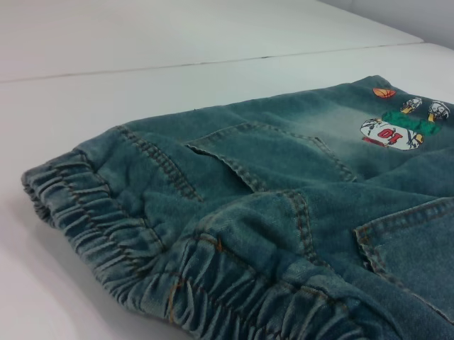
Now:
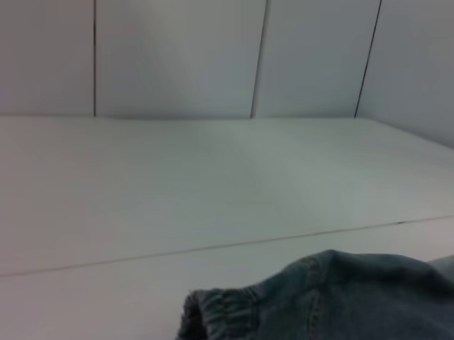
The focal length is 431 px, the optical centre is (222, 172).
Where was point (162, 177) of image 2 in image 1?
[13, 18]
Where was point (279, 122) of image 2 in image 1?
out of view
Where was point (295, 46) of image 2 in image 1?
out of view
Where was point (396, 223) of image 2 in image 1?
[261, 58]
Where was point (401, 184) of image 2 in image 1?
[271, 29]
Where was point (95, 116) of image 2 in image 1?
out of view
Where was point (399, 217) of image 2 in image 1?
[264, 53]
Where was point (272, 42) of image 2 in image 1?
out of view
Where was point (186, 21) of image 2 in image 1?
out of view
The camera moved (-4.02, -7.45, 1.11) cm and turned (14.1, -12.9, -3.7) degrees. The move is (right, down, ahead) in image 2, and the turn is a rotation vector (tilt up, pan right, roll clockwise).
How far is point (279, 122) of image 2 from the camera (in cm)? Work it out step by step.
Match in image 1: out of view, so can't triangulate
Depth: about 112.7 cm
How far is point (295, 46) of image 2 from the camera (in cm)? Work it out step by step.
Match in image 1: out of view, so can't triangulate
Depth: about 111.8 cm
